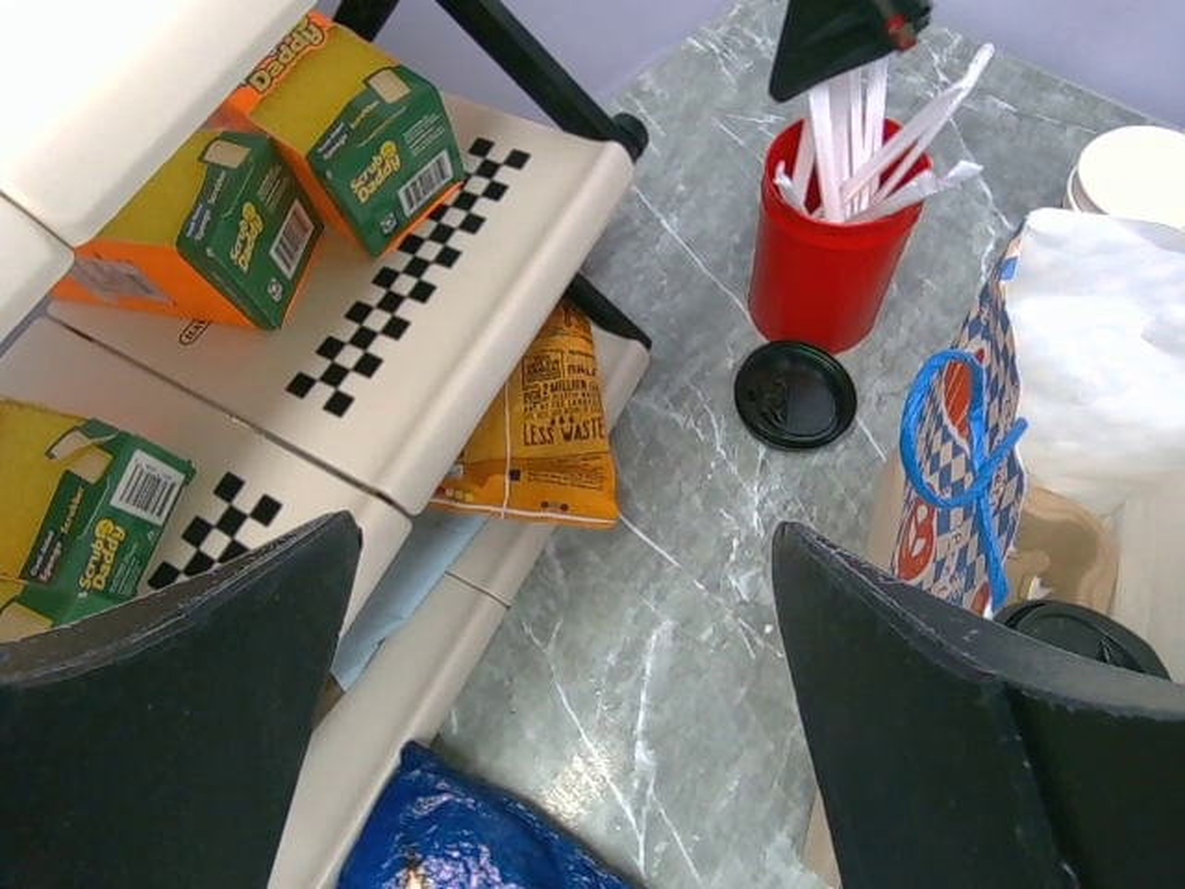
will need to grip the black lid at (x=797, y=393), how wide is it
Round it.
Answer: 9 cm
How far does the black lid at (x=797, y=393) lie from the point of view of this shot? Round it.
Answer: 56 cm
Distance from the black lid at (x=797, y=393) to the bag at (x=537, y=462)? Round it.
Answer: 21 cm
